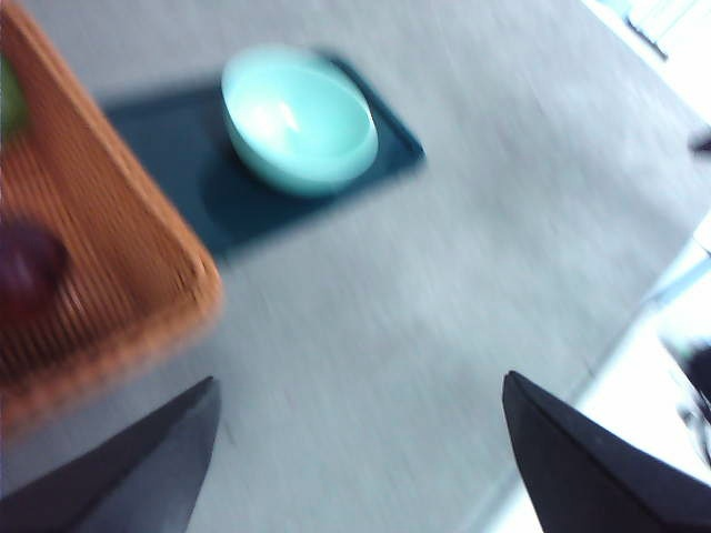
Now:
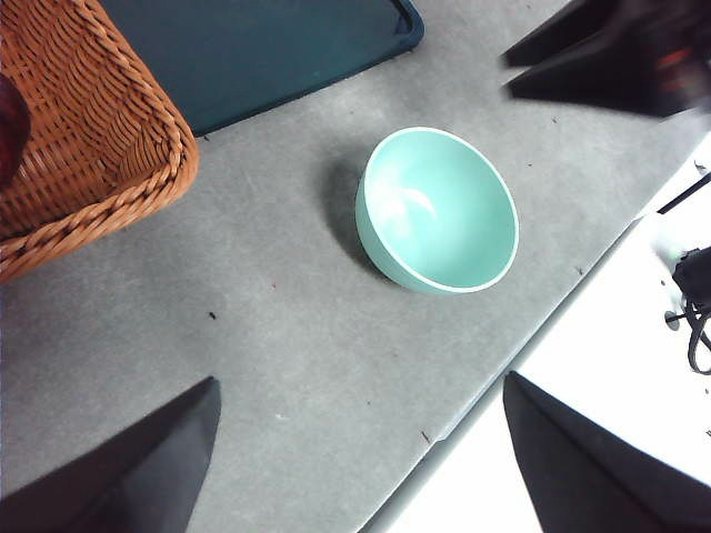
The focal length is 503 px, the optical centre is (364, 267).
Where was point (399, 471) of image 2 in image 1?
out of view
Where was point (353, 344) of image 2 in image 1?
[362, 461]
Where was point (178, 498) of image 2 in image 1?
on the gripper
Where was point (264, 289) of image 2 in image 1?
[275, 406]
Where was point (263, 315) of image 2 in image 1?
[273, 434]
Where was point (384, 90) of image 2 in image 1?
[389, 209]
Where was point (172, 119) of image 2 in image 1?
[195, 253]
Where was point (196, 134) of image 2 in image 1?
[214, 258]
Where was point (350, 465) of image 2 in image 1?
out of view
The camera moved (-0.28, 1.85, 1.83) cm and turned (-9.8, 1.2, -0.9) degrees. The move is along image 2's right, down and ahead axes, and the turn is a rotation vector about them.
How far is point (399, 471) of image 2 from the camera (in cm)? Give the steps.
In image 1: out of view, so can't triangulate
Depth ≈ 32.1 cm
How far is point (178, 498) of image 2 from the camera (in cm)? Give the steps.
In image 1: it moves with the camera, so can't triangulate
Depth ≈ 10.0 cm
